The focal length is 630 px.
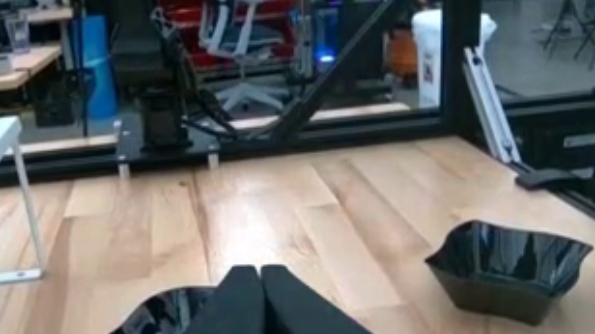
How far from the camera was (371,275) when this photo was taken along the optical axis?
0.482 meters

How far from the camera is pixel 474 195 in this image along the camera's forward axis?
0.631 metres

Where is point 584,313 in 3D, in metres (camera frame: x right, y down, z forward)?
(0.183, 0.095, 0.429)

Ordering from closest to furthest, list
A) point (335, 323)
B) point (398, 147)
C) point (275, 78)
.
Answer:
point (335, 323)
point (398, 147)
point (275, 78)

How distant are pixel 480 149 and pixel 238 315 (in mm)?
714

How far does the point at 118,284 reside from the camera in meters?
0.483

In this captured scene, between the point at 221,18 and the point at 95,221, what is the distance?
3162 millimetres

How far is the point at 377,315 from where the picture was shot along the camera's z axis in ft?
1.406

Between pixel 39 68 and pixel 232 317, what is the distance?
2122mm

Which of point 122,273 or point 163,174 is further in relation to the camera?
point 163,174

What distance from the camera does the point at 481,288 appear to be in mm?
416

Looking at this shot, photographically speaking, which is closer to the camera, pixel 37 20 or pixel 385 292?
pixel 385 292

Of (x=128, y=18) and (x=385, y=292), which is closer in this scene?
(x=385, y=292)

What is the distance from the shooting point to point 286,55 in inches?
157.34

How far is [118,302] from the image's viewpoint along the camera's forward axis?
1.500ft

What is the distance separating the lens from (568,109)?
2.642 feet

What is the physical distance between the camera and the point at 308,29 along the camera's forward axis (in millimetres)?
3981

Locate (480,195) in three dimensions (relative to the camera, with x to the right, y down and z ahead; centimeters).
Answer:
(17.2, 2.9, 63.0)

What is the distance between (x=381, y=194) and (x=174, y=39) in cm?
28.5

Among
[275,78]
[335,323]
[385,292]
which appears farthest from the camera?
[275,78]

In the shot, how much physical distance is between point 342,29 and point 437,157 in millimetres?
3492

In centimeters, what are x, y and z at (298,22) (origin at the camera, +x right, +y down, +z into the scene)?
(-0.9, -88.4, 390.9)

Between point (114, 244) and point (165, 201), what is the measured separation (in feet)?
0.327
